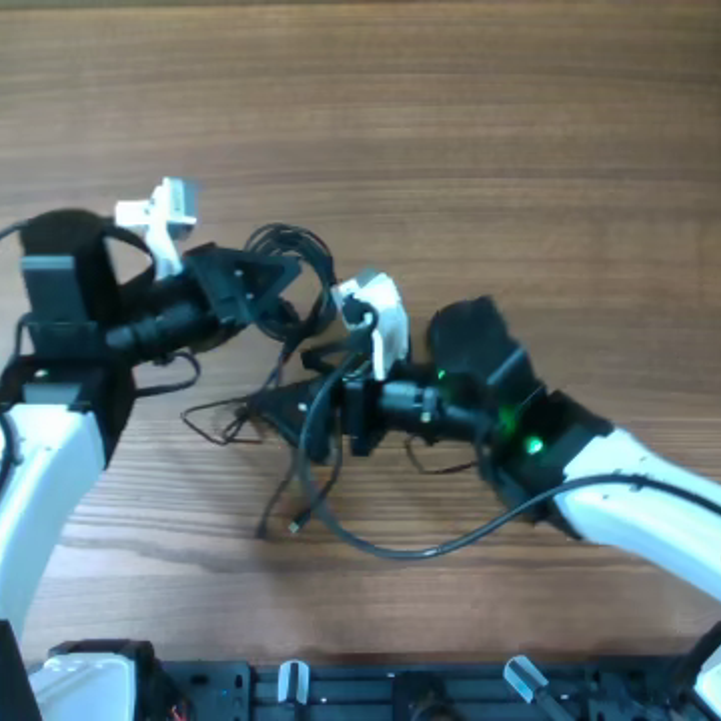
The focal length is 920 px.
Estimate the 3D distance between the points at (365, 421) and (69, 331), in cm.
22.0
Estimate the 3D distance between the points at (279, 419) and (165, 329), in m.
0.110
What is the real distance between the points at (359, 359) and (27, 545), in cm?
28.7
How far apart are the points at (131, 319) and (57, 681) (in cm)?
25.4
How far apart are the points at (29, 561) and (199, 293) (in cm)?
25.9
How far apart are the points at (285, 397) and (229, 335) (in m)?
0.083
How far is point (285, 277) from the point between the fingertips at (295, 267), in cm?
1.8
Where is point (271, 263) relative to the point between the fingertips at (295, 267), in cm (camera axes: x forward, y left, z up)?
-1.8, 1.8, 0.1
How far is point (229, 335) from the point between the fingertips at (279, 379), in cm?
5.7
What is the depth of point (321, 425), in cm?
66.8
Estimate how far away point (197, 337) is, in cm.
71.2
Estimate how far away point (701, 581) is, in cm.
52.0
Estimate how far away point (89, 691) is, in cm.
60.8
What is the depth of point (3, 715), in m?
0.420
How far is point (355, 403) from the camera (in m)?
0.672
